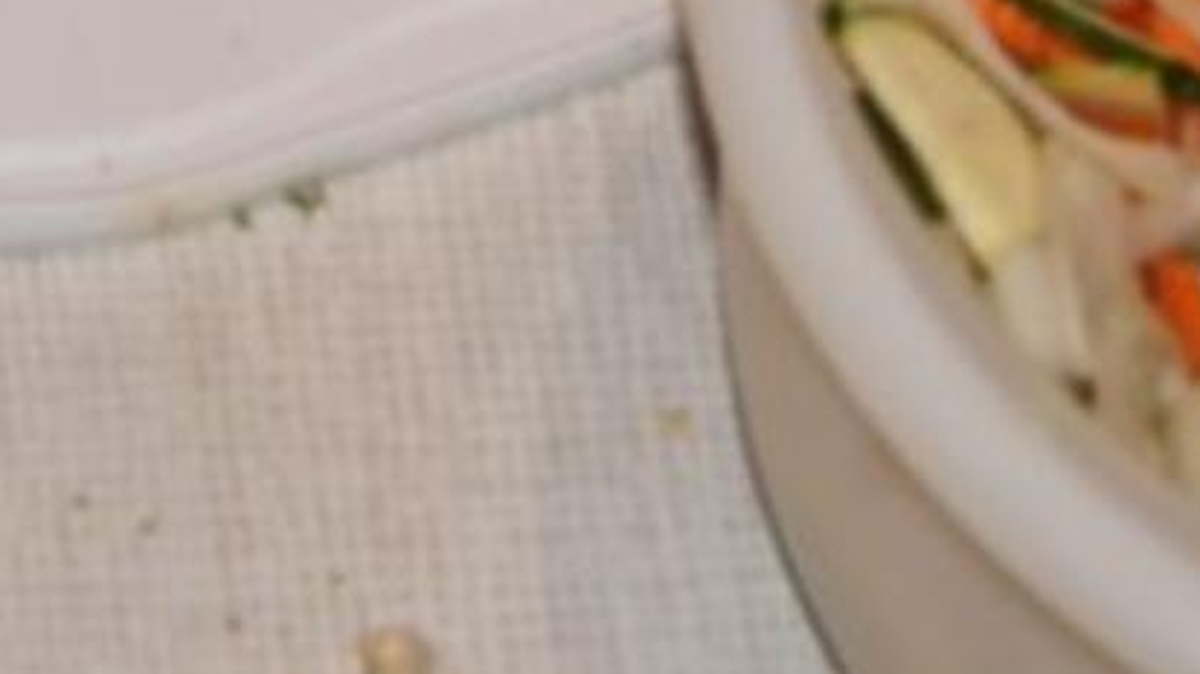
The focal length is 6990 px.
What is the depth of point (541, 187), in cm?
123.7
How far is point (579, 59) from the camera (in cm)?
123.8
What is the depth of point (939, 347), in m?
1.04
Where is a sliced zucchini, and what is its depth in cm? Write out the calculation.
Position in the image: (951, 126)
Edges: (867, 10), (1030, 239)
Size in pixels = √((1030 − 867)² + (239 − 10)²) = 281 px
Real size ≈ 4.5 cm
Depth = focal length × real size ÷ size in pixels = 6990 × 4.5 ÷ 281 = 111.9 cm
